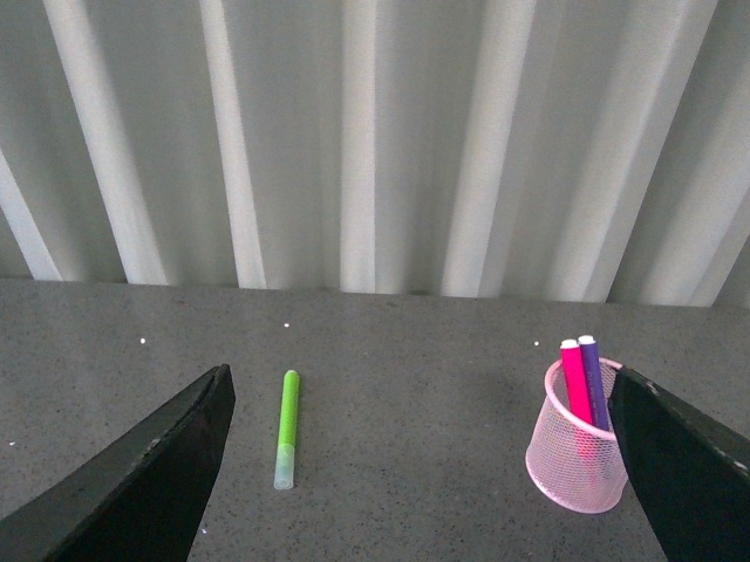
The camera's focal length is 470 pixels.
**Question:** Give the along-axis distance from the fingertip plane to the pink pen.
**Answer:** 20.3 cm.

**Question:** How far do I need to slide sideways to line up with the pink pen?
**Answer:** 14.1 cm to the right.

